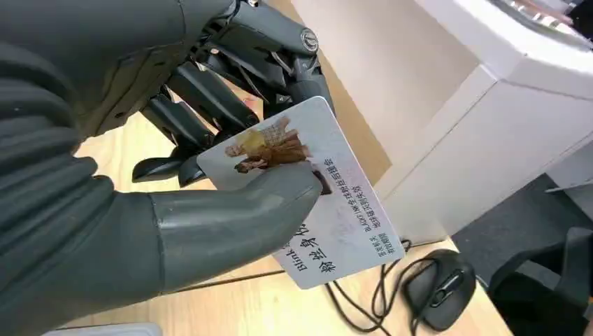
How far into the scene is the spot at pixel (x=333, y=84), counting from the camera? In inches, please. 21.6 in.
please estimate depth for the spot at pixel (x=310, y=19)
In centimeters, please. 61.1 cm.
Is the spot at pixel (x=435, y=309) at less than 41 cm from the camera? Yes.
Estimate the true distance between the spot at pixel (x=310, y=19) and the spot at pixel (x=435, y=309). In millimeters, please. 557 mm.
